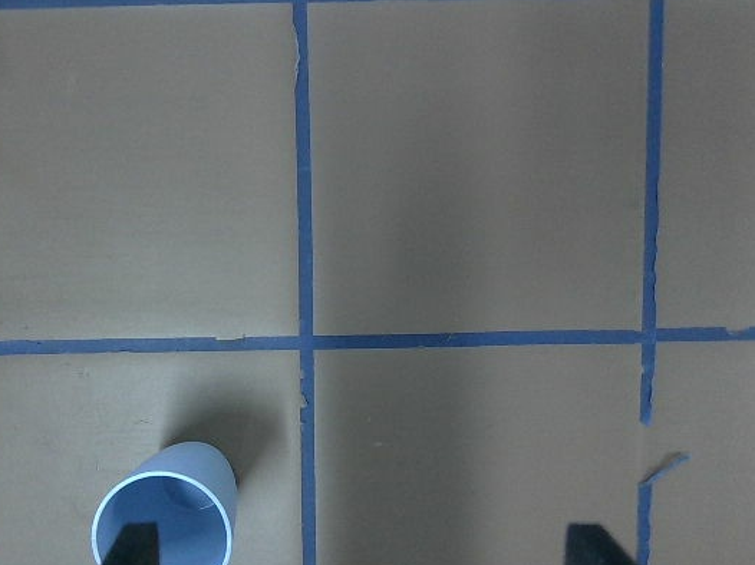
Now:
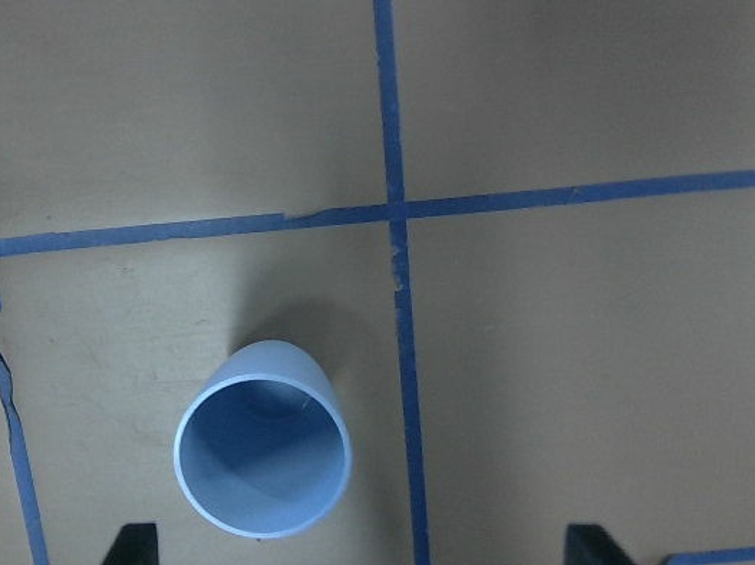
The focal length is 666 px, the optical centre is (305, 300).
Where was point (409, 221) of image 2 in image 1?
[315, 351]
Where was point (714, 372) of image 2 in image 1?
[563, 494]
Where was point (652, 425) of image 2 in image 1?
[511, 536]
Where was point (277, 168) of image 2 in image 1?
[212, 302]
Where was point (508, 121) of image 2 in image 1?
[397, 279]
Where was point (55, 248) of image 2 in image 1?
[27, 352]
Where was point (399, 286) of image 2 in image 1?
[305, 403]
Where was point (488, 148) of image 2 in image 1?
[380, 299]
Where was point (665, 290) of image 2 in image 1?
[521, 423]
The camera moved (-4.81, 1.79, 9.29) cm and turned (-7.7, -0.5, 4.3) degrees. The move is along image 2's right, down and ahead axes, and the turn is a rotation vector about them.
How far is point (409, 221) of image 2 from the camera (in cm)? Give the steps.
Match in image 1: (315, 351)
Lens distortion: small
With the camera's turn undone = (315, 351) rotated by (7.7, 0.5, -4.3) degrees = (321, 260)
Disparity in x = 321 − 409 = -88 px
Pixels from centre = 321 − 305 = 16 px
Depth = (focal length × move right − pixels from centre × move ahead) ÷ disparity = (666 × (-4.81) − 16 × 9.29) ÷ (-88) = (-3203.46 − 148.64) ÷ (-88) = -3352.1 ÷ (-88) = 38.1 cm
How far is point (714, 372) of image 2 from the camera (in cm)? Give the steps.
Match in image 1: (563, 494)
Lens distortion: small
With the camera's turn undone = (563, 494) rotated by (7.7, 0.5, -4.3) degrees = (573, 381)
Disparity in x = 573 − 714 = -141 px
Pixels from centre = 573 − 305 = 268 px
Depth = (focal length × move right − pixels from centre × move ahead) ÷ disparity = (666 × (-4.81) − 268 × 9.29) ÷ (-141) = (-3203.46 − 2489.72) ÷ (-141) = -5693.18 ÷ (-141) = 40.4 cm
